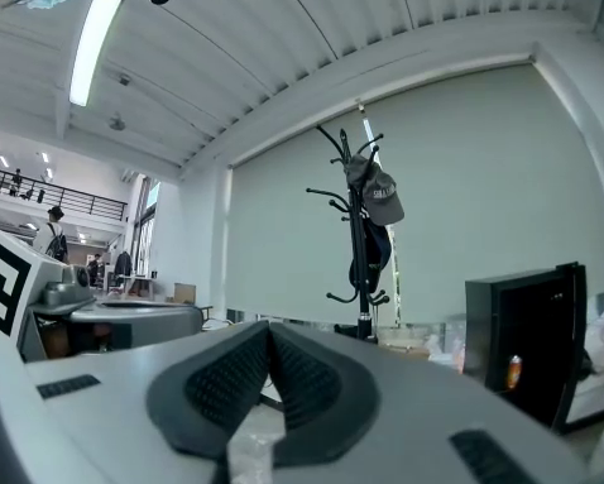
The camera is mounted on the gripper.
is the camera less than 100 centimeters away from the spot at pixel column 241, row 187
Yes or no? no
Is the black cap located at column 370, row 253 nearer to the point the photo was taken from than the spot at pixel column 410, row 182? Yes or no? yes
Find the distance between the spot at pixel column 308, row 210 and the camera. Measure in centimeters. About 165 centimeters from the camera.
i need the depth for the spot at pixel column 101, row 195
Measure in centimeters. Estimated at 267 centimeters.
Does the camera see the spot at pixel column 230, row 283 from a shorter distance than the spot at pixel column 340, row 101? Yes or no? no
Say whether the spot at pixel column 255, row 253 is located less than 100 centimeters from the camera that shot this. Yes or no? no
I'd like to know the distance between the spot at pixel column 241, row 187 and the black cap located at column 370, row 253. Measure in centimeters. Around 190 centimeters.
